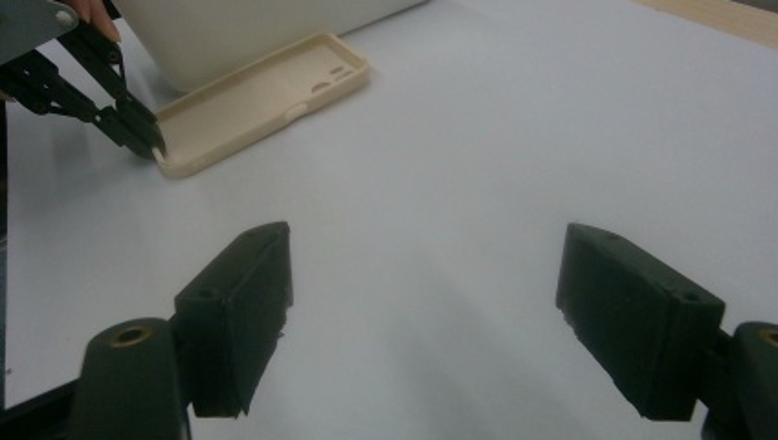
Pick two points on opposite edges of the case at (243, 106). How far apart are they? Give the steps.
True size ~ 16.9 cm
Endpoints: (154, 151), (353, 52)
Size in pixels = sqrt((353 - 154)**2 + (151 - 52)**2) = 222 px
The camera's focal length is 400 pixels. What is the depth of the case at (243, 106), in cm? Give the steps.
Distance = focal length * true size / size in pixels = 400 * 16.9 / 222 = 30.5 cm
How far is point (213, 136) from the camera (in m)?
0.292
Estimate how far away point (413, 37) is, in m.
0.346
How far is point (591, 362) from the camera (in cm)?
16.6
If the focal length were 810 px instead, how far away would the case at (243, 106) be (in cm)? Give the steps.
Distance = focal length * true size / size in pixels = 810 * 16.9 / 222 = 61.7 cm
